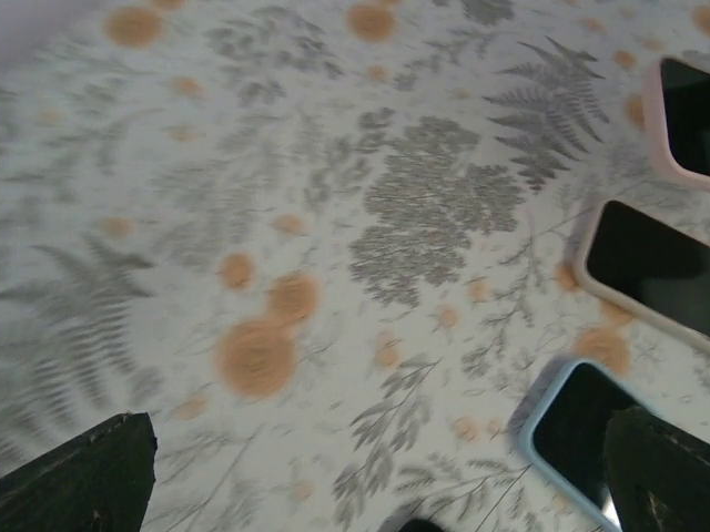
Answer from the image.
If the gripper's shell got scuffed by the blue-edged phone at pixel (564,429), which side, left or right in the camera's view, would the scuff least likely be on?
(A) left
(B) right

A

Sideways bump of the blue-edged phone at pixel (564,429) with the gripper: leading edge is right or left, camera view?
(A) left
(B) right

B

